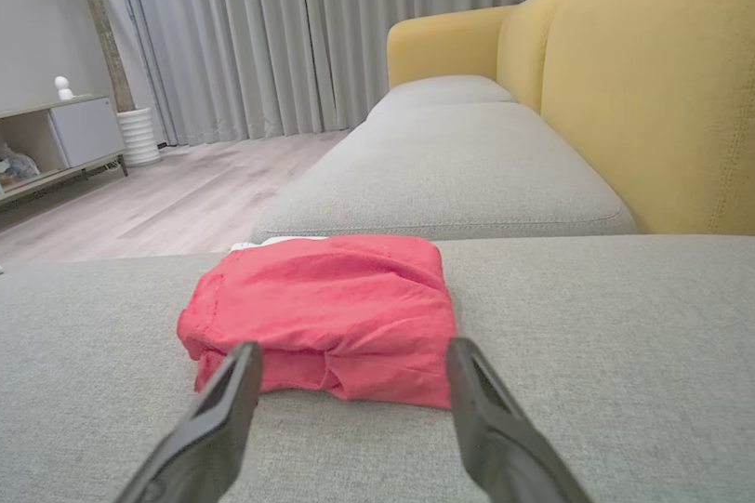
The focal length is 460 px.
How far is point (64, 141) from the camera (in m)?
2.48
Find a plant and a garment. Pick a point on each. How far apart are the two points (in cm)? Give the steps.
Plant: pixel (112, 59), depth ~ 303.2 cm
Garment: pixel (340, 297), depth ~ 26.6 cm
Gap across the image ~ 234.4 cm
Depth gap = 303.2 - 26.6 = 276.6 cm
Straight-line distance = sqrt(gap across the image**2 + depth gap**2) = sqrt(234.4**2 + 276.6**2) = 362.6 cm
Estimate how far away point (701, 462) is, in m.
0.20
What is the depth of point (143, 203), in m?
2.32
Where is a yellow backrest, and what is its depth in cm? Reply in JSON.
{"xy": [741, 84], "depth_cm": 46.7}
